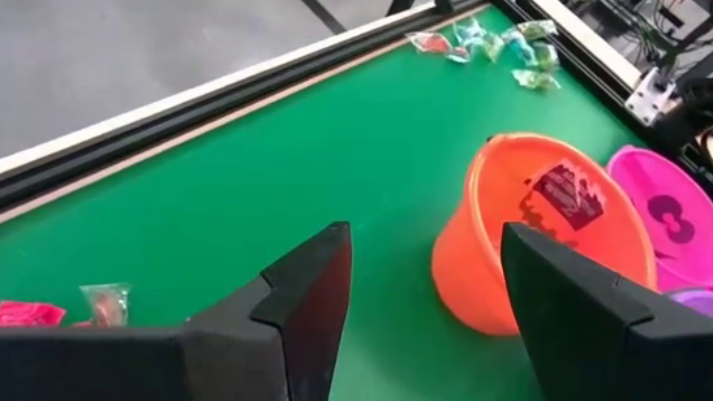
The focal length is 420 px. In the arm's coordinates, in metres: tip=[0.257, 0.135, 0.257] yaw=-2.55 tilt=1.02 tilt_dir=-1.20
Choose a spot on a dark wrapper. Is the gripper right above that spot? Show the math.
Dark wrapper: pixel (567, 193)
Going straight down, the gripper lands at: (290, 396)
Error right in the image ≈ 0.216 m
Error up in the image ≈ 0.164 m
Image right, in the arm's axes = (cos(yaw), sin(yaw)) = (cos(-2.55), sin(-2.55)) = (-0.830, -0.558)
Image up, in the arm's axes = (-sin(yaw), cos(yaw)) = (0.558, -0.830)
Move = error right * image right + error up * image up = 0.216 * (-0.830, -0.558) + 0.164 * (0.558, -0.830) = (-0.088, -0.257) m
Goal = tip + move = (0.257, 0.135) + (-0.088, -0.257) = (0.169, -0.122) m
Distance to move = sqrt((-0.088)^2 + (-0.257)^2) = 0.272 m
Lined up (within 0.02 m)? 0.272 >= 0.02, so no
